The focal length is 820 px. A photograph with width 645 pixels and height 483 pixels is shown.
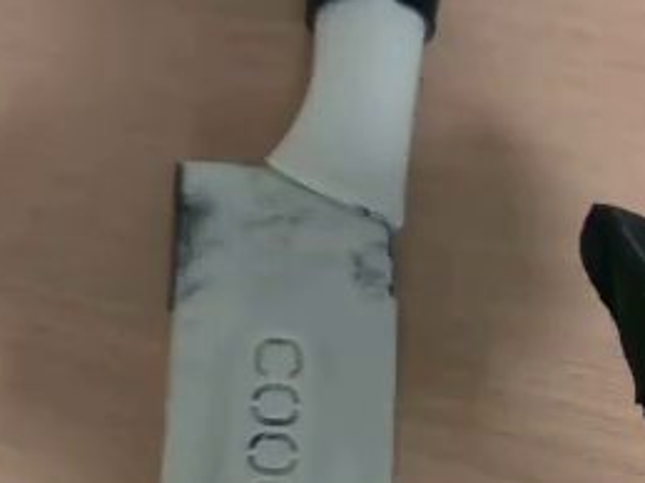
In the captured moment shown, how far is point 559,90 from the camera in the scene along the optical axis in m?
0.212

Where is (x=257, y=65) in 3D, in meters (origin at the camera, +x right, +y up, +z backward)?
(-0.017, 0.044, -0.203)

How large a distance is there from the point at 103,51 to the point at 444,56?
0.085 m

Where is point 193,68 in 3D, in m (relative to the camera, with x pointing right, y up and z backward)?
(-0.033, 0.043, -0.201)

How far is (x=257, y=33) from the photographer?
205 millimetres

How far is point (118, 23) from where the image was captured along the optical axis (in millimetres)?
201

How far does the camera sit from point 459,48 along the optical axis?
0.210m

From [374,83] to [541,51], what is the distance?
5.6 centimetres

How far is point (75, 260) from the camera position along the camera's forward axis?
0.607 feet

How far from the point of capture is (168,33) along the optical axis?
0.202 metres

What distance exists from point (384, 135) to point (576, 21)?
70 mm

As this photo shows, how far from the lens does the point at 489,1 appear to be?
0.700ft

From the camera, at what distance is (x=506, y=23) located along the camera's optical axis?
0.699 feet
